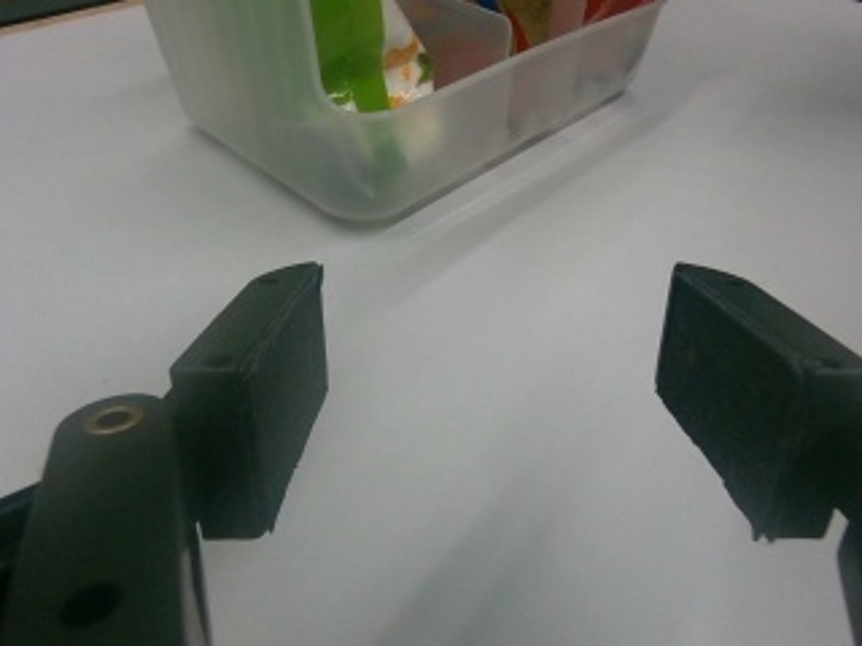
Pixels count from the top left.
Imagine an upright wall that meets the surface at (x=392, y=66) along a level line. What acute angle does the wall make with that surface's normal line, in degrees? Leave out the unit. 84
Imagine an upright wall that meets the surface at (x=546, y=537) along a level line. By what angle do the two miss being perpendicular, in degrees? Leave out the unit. 0
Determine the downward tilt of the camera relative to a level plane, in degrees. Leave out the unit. 45
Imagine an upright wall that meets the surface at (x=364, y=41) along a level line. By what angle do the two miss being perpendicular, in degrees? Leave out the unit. 74
